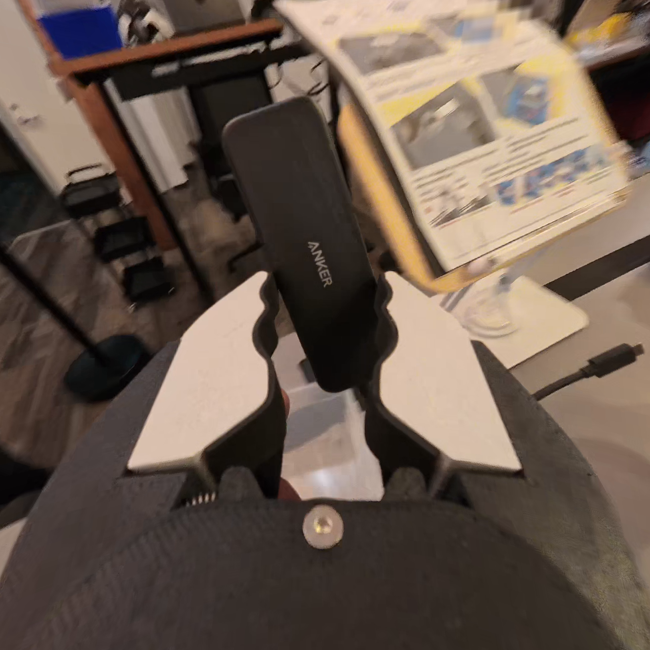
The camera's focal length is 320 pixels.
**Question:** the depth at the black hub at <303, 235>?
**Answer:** From the lens, the black hub at <303, 235> is about 12 centimetres away.

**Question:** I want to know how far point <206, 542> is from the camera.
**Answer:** The camera sees point <206, 542> at a depth of 5 centimetres.

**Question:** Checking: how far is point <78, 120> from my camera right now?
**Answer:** Looking through the camera, point <78, 120> is about 280 centimetres away.

